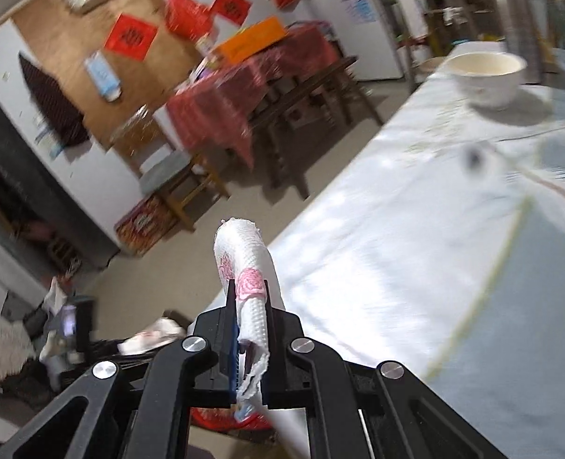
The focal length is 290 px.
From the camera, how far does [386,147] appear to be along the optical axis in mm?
335

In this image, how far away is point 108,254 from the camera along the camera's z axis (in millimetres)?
2165

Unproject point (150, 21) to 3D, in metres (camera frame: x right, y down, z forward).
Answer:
(-0.989, -1.633, 1.644)

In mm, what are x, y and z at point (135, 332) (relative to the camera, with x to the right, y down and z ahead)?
(-826, 604, 1426)

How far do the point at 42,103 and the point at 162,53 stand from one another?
100.9cm

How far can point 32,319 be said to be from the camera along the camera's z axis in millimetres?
1022

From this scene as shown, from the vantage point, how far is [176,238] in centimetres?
196.8

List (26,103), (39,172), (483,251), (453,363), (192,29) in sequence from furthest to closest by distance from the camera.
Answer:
(192,29) → (39,172) → (26,103) → (483,251) → (453,363)

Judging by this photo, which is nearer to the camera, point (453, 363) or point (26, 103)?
point (453, 363)

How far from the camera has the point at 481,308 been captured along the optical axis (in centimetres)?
15.7

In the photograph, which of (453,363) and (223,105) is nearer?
(453,363)

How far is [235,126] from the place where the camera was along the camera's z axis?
4.478 feet

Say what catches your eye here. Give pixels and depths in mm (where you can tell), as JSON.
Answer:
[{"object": "table", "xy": [412, 248], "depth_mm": 220}, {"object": "rolled white tissue", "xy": [243, 252], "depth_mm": 132}, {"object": "red bin", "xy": [220, 420]}, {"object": "white bowl", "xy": [486, 77]}]

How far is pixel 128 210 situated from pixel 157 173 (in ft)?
1.667

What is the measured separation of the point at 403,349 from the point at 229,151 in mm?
2257

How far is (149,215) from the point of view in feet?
6.507

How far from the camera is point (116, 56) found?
1584 millimetres

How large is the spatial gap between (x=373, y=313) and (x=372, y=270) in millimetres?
40
